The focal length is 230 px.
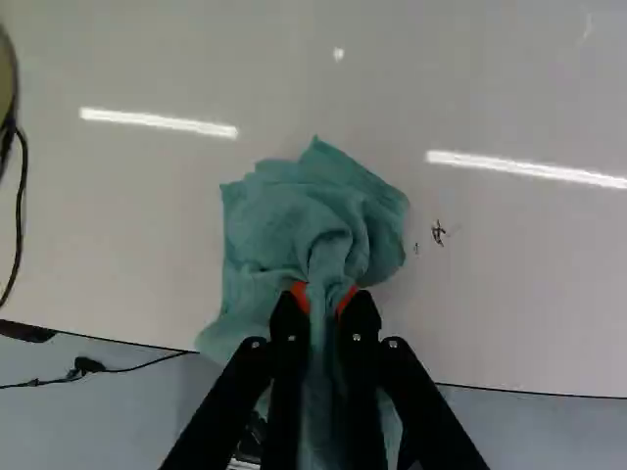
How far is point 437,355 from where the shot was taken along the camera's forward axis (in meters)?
0.228

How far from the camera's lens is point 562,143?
22.8 cm

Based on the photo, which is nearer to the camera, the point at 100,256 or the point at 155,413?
the point at 100,256

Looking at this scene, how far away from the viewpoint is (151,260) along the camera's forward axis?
240mm

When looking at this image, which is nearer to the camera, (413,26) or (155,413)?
(413,26)

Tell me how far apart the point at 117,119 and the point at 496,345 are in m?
0.454

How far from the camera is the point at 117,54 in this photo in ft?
0.804

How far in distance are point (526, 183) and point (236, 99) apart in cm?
30.5

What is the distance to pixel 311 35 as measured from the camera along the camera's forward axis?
239mm

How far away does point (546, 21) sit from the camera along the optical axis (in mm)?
232

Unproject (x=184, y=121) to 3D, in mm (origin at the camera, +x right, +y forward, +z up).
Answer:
(-144, 241, 127)

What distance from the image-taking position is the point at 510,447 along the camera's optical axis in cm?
90.4

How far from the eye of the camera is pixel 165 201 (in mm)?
240

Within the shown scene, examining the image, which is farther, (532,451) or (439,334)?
(532,451)

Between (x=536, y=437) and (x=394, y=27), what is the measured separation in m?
1.487

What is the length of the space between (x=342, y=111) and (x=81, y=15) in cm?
32.5

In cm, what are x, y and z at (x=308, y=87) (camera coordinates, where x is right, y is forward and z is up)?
(-1.5, 23.8, 16.0)

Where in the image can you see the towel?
(295, 221)
